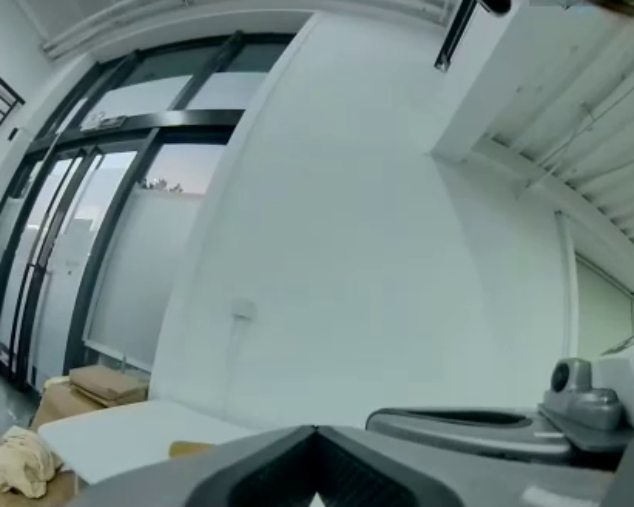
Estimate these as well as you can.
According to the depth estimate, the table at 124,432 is 42.8 cm from the camera.
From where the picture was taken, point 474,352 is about 92.0 cm away.
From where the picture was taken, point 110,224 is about 140.0 cm away.
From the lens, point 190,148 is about 176.1 cm away.
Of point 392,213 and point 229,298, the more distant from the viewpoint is point 392,213.
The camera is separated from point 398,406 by 81.7 cm.
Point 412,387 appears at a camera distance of 85.0 cm.
